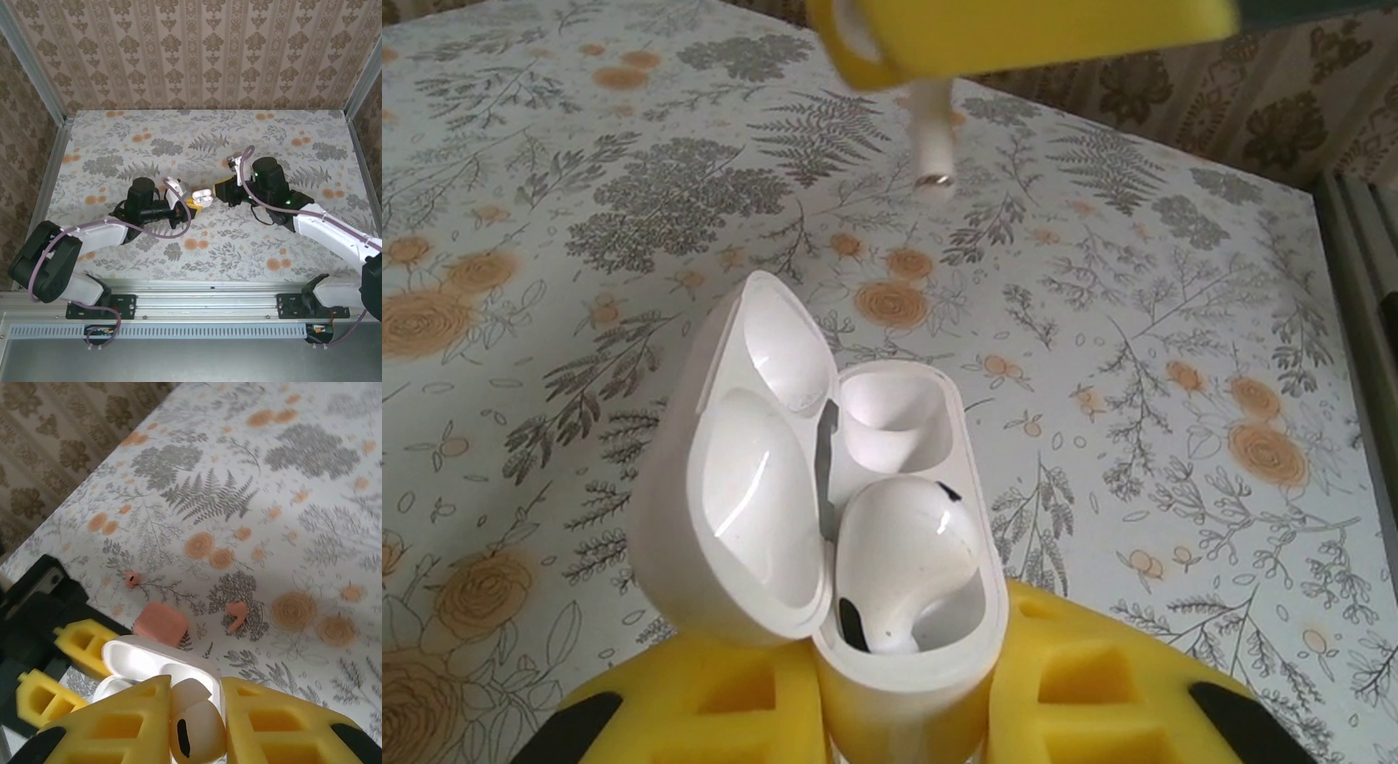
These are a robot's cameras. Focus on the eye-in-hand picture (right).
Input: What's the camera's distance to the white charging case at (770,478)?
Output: About 2.8 inches from the camera.
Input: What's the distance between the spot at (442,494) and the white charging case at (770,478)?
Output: It's about 8.7 inches.
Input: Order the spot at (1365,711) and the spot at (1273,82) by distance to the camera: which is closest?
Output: That's the spot at (1365,711).
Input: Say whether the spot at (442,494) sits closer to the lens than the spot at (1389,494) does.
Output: Yes
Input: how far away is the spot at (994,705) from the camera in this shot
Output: Roughly 2.4 inches.
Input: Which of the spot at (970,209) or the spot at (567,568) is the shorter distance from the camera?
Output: The spot at (567,568), it seems.
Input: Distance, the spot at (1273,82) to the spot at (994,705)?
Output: Estimated: 26.1 inches.
